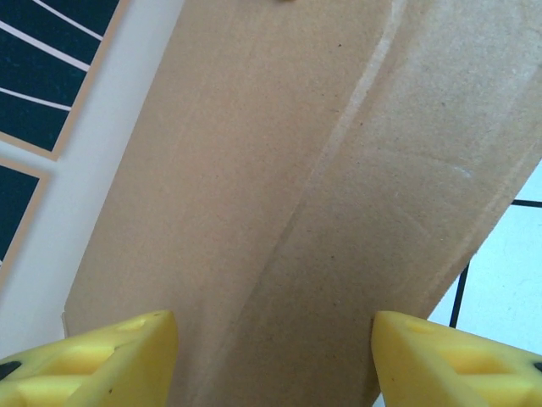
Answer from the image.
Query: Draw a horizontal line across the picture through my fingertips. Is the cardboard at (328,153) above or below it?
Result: above
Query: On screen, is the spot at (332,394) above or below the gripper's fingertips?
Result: below
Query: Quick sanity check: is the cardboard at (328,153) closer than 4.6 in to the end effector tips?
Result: yes
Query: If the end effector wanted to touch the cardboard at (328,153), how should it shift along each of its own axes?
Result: 0.6 in to the right, 1.6 in up, 1.1 in forward
